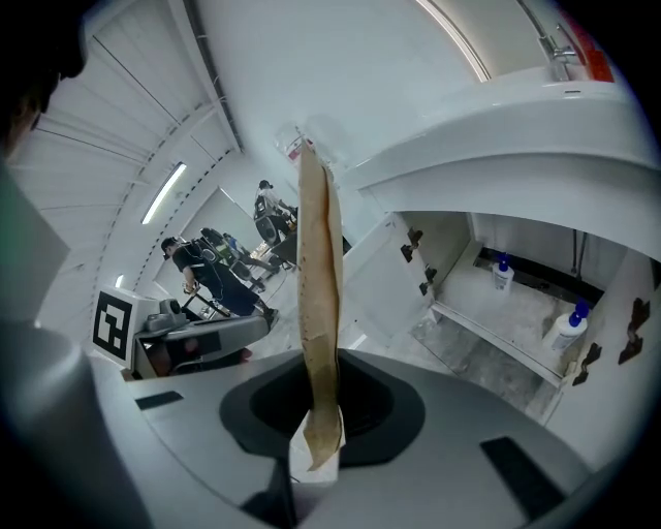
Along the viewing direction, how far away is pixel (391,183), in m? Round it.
0.29
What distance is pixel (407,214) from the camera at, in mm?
421
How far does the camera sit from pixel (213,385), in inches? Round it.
2
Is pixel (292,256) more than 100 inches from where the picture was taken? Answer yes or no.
No
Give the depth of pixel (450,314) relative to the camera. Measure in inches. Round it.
20
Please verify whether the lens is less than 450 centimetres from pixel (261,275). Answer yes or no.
Yes
